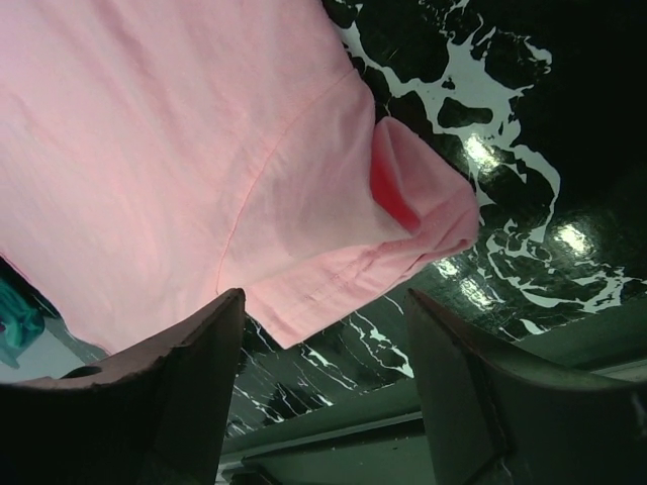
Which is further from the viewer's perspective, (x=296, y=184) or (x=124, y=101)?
(x=124, y=101)

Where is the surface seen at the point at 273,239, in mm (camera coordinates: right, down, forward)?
(-25, -3, 183)

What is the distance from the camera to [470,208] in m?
0.140

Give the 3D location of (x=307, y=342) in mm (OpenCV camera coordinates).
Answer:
(-13, 65, 269)

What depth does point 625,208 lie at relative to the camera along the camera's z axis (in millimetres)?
121

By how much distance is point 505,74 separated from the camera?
0.381 feet

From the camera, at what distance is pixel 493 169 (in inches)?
5.30

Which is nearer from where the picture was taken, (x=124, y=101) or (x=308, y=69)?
(x=308, y=69)

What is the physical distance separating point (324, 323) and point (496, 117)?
0.501 feet

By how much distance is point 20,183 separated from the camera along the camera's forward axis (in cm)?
36.8

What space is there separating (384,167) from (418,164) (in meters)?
0.014

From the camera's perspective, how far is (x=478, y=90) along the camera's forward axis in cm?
12.3

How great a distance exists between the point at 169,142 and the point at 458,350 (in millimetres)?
187

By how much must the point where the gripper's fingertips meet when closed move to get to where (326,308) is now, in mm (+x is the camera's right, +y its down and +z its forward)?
(1, 16, 78)

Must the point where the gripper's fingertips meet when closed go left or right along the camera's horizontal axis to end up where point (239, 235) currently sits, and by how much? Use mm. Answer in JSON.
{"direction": "left", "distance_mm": 46}

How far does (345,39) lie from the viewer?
0.444 feet

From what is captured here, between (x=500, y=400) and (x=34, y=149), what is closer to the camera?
(x=500, y=400)

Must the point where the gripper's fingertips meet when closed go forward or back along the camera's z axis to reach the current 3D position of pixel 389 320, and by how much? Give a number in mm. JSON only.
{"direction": "forward", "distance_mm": 62}

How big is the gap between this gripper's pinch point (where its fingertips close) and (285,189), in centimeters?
5.4

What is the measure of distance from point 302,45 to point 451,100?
0.181ft

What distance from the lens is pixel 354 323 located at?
0.229 m

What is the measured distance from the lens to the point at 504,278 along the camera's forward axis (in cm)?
15.8

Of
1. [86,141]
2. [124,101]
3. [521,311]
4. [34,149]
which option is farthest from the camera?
[34,149]

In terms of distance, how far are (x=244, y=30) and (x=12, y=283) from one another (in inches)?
27.74

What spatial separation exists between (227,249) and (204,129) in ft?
0.226

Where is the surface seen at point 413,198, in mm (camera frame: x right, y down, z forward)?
(32, -18, 146)

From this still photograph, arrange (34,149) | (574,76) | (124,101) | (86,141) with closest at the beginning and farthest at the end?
(574,76) → (124,101) → (86,141) → (34,149)
